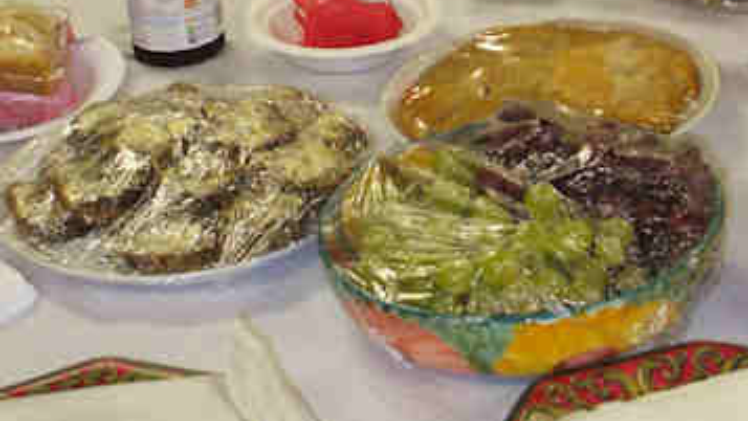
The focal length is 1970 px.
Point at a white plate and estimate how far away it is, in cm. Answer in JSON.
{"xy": [656, 32], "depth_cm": 152.6}
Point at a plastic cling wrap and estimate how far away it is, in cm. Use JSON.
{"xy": [526, 244], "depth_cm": 119.3}
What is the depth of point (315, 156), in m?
1.35
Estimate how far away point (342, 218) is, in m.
1.25
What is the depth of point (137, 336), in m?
1.28
